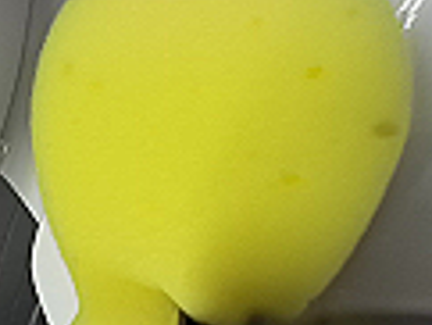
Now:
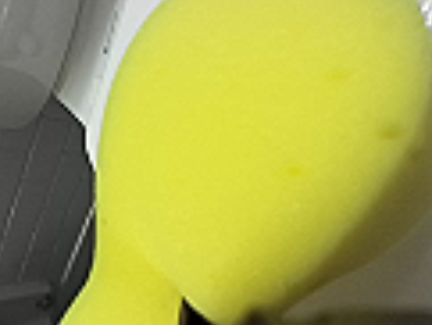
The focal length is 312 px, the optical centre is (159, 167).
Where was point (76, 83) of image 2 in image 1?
[20, 156]
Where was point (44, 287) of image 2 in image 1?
out of view
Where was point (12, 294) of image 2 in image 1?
out of view
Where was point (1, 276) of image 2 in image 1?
out of view
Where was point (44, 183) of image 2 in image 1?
out of view
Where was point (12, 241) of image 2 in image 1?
out of view
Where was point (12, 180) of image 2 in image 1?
out of view
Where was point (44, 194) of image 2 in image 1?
out of view
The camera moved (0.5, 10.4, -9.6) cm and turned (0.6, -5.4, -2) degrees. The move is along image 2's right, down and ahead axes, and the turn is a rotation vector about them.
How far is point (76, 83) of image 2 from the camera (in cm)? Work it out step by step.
Same point in image 1: (20, 156)
Lens distortion: small
Without the rotation = (20, 156) rotated by (-0.6, 5.4, 2) degrees = (54, 155)
Parallax in y = 155 - 83 = 72 px
Pixels from centre = 155 - 167 = -12 px
Depth = (focal length × move down - pixels from centre × move ahead) / parallax = (312 × 10.4 - (-12) × (-9.6)) / 72 = (3244.8 - 115.2) / 72 = 3129.6 / 72 = 43.5 cm
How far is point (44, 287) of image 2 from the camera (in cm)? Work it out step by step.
Same point in image 1: out of view, so can't triangulate
Estimated depth ≈ 90.9 cm
